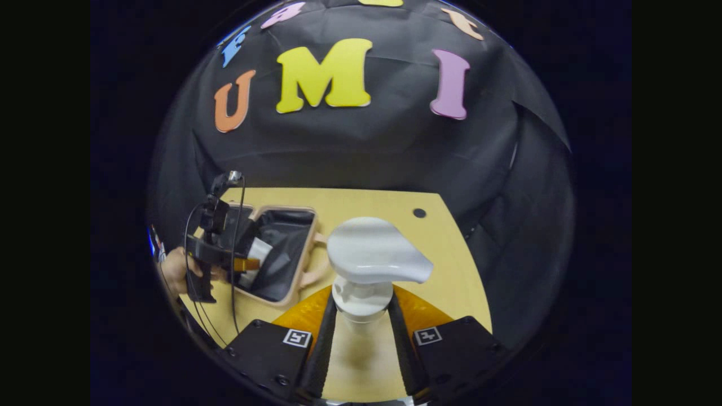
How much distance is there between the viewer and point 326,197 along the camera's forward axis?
716 millimetres

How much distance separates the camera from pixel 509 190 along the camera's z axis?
2.368 feet

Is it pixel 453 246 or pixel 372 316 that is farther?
pixel 453 246

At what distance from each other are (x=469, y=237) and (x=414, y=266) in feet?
4.02

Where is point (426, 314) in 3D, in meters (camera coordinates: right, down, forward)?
(0.039, 0.064, 0.092)

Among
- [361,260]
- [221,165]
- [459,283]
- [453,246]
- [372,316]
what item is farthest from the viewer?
[221,165]

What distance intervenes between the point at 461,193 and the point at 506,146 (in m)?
0.37

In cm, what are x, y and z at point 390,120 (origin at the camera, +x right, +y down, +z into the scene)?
(10.9, -40.5, 57.6)

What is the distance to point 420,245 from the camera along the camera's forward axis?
52.0cm

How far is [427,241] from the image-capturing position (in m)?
0.53

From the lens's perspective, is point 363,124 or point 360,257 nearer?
point 360,257

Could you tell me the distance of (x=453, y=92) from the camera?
1.522ft

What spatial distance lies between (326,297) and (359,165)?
670 mm

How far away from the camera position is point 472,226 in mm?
974

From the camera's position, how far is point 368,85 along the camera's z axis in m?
0.48

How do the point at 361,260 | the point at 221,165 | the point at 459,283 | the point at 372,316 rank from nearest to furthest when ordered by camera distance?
the point at 361,260
the point at 372,316
the point at 459,283
the point at 221,165

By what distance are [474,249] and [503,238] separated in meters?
0.27

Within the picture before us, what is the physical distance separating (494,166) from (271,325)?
98.4 cm

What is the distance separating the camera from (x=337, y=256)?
0.08m

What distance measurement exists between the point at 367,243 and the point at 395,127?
656mm

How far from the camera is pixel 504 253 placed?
789mm

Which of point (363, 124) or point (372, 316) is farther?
point (363, 124)

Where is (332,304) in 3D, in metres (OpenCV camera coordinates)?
(-0.019, 0.066, 0.115)
